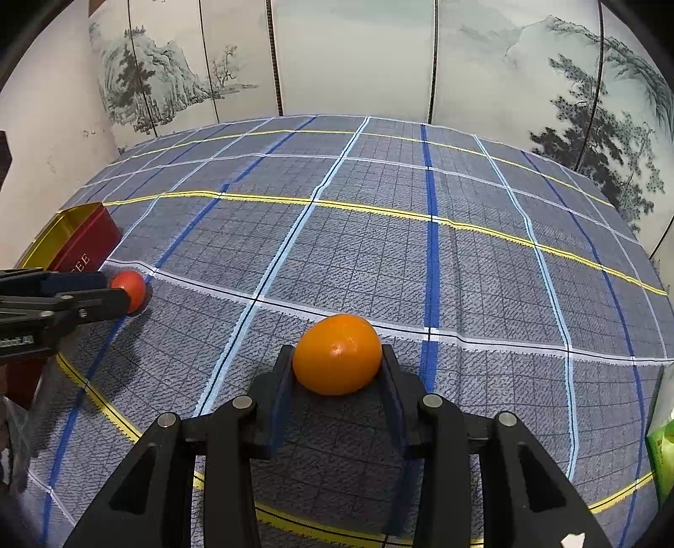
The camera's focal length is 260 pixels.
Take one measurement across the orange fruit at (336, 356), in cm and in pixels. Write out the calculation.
Real span: about 3.3 cm
Edges: (319, 321), (354, 392)
Span in pixels = sqrt((354 - 319)^2 + (392 - 321)^2) = 79 px
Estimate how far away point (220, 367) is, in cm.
12.5
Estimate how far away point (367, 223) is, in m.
0.20
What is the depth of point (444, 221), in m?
0.20
